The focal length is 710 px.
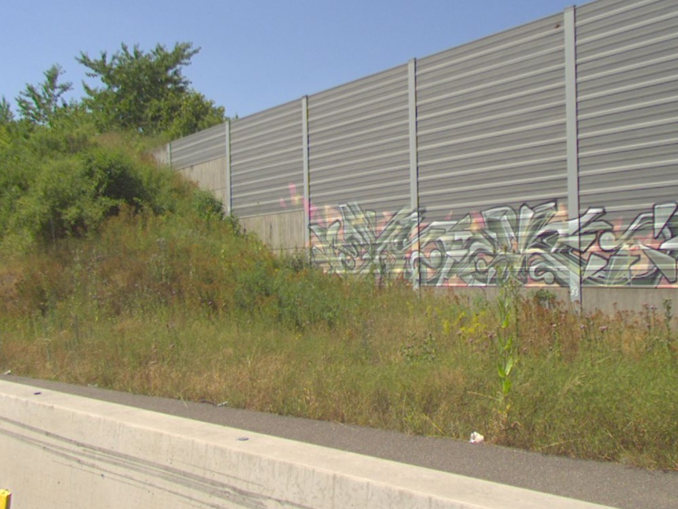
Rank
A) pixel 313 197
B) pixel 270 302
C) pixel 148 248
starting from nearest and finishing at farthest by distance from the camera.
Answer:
pixel 270 302, pixel 148 248, pixel 313 197

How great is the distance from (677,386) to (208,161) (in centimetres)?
1908

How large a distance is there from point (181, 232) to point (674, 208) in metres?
11.9

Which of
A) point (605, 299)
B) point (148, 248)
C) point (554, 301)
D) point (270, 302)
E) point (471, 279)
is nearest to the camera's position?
point (554, 301)

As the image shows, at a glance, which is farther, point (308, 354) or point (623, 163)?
point (623, 163)

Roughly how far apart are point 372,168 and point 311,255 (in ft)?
9.21

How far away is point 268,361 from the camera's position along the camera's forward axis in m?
9.50

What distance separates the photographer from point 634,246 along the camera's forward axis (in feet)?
39.5

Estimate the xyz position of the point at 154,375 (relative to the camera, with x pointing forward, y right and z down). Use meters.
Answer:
(8.90, -2.34, 1.49)

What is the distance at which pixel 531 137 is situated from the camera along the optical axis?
538 inches

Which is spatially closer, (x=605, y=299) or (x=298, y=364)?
(x=298, y=364)

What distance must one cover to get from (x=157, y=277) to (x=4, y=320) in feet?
10.4

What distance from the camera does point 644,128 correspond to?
1195 centimetres

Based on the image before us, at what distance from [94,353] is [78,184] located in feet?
31.6

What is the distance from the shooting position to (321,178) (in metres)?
18.6

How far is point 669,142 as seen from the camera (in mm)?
11620

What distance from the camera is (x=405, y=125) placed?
1623 cm

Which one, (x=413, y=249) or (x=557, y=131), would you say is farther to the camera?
(x=413, y=249)

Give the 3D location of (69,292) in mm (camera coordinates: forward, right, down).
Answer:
(15789, -6049, 829)

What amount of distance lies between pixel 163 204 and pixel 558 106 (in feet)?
40.9

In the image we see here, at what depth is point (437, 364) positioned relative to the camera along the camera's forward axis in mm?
7878

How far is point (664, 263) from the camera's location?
38.3ft

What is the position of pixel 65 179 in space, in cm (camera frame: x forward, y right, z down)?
(1875, -727, -193)
